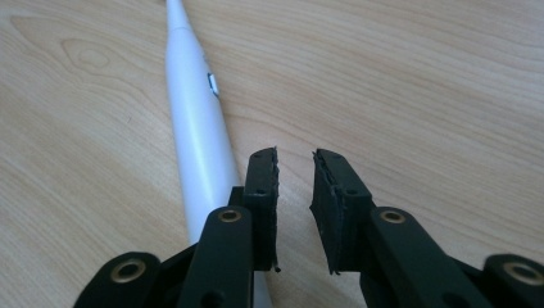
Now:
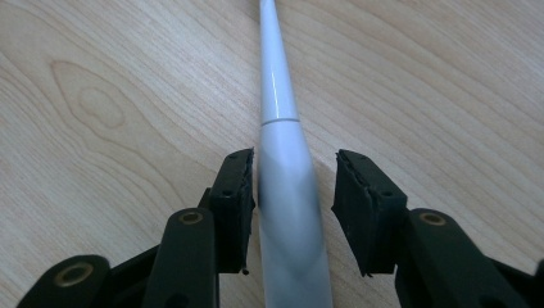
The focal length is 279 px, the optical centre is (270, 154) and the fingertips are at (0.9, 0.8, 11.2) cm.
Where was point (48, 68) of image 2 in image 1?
[59, 44]
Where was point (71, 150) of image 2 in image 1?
[71, 85]
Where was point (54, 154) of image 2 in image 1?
[59, 89]
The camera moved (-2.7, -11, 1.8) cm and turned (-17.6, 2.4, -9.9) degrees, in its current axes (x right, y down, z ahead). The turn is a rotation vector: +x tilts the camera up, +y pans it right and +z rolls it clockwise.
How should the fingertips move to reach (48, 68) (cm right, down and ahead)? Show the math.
In image 1: (59, 44)
Lens distortion: small
Corrected for the turn = (59, 44) rotated by (17.6, -2.4, 9.9) degrees = (25, -130)
Shift in y = -130 − 68 = -198 px
Pixels from centre = -130 − 154 = -284 px
Depth = (focal length × move down − pixels from centre × move ahead) / shift = (279 × (-11) − (-284) × 1.8) / (-198) = (-3069 − (-511.2)) / (-198) = -2557.8 / (-198) = 12.9 cm
Right of the camera = (x − centre x) × depth / focal length = (48 − 270) × 12.9 / 279 = -10.3 cm
Down from the camera = (y − centre y) × depth / focal length = (68 − 154) × 12.9 / 279 = -4.0 cm
Offset = (right, down, depth) − fingertips = (-10.3, -4.0, 12.9) − (0.9, 0.8, 11.2) = (-11.2, -4.8, 1.7) cm
Between the fingers? no
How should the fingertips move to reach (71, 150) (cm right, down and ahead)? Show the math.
In image 1: (71, 85)
Lens distortion: small
Corrected for the turn = (71, 85) rotated by (17.6, -2.4, 9.9) degrees = (44, -65)
Shift in y = -65 − 150 = -215 px
Pixels from centre = -65 − 154 = -219 px
Depth = (focal length × move down − pixels from centre × move ahead) / shift = (279 × (-11) − (-219) × 1.8) / (-215) = (-3069 − (-394.2)) / (-215) = -2674.8 / (-215) = 12.4 cm
Right of the camera = (x − centre x) × depth / focal length = (71 − 270) × 12.4 / 279 = -8.8 cm
Down from the camera = (y − centre y) × depth / focal length = (150 − 154) × 12.4 / 279 = -0.2 cm
Offset = (right, down, depth) − fingertips = (-8.8, -0.2, 12.4) − (0.9, 0.8, 11.2) = (-9.7, -1.0, 1.2) cm
Between the fingers? no
